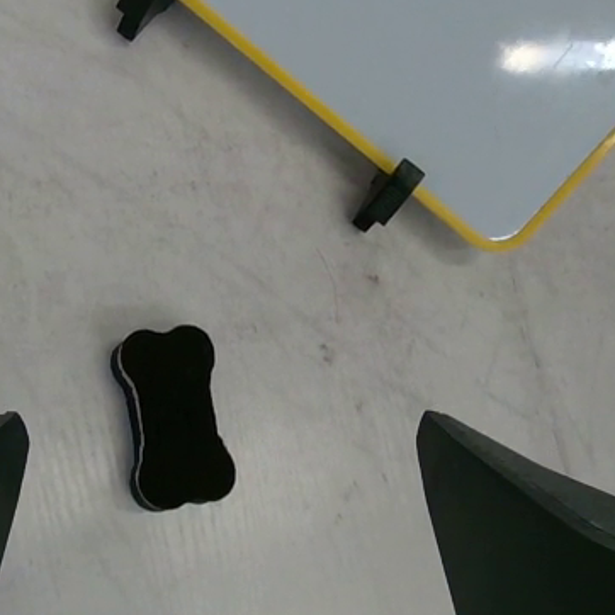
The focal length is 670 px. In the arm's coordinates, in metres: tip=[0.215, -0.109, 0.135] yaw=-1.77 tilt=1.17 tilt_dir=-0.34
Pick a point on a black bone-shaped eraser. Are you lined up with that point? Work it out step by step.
Black bone-shaped eraser: at (174, 417)
Spot straight below the gripper: (118, 473)
Error right in the image ~ 0.017 m
Error up in the image ~ 0.021 m
Image right, in the arm's axes = (cos(yaw), sin(yaw)) = (cos(-1.77), sin(-1.77)) = (-0.198, -0.980)
Image up, in the arm's axes = (-sin(yaw), cos(yaw)) = (0.980, -0.198)
Move = error right * image right + error up * image up = 0.017 * (-0.198, -0.980) + 0.021 * (0.980, -0.198) = (0.017, -0.021) m
New position = tip + move = (0.215, -0.109) + (0.017, -0.021) = (0.232, -0.130) m
Distance to move = sqrt(0.017**2 + (-0.021)**2) = 0.027 m
Lined up (within 0.02 m)? 0.027 >= 0.02, so no
